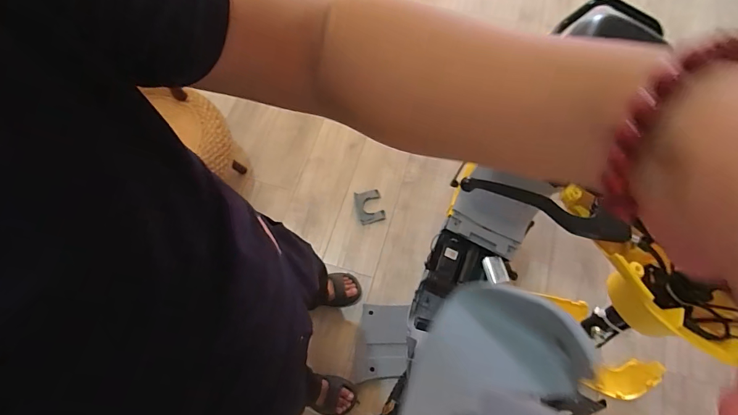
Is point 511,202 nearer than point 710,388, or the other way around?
point 511,202

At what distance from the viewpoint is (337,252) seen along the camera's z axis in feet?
4.67

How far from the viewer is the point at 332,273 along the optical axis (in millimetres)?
1371

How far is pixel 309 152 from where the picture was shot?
156.7 centimetres

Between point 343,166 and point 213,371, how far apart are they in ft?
3.94

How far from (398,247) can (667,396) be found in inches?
38.16

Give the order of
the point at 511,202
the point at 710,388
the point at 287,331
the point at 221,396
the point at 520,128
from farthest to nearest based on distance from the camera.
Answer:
1. the point at 710,388
2. the point at 511,202
3. the point at 287,331
4. the point at 221,396
5. the point at 520,128

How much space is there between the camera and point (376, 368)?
50.27 inches

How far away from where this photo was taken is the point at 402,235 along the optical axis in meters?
1.44

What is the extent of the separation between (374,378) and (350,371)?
8.1 cm

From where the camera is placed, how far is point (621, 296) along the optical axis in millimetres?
501

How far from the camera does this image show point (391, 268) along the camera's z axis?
1388 mm

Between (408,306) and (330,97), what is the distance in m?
1.14

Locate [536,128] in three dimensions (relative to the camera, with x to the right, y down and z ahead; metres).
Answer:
(0.078, -0.037, 0.181)

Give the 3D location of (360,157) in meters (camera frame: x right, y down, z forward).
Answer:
(-0.033, -0.200, 1.548)

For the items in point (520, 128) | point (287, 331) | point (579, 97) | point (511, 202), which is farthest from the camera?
point (511, 202)

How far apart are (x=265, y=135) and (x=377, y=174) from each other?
48.6 centimetres

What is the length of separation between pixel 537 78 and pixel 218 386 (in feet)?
1.28

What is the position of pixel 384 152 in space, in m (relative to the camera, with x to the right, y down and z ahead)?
(0.062, -0.214, 1.521)

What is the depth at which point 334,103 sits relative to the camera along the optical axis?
0.890 feet

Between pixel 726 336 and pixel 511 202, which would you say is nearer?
pixel 726 336

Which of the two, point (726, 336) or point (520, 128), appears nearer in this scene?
point (520, 128)

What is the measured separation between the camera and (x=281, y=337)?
1.419ft
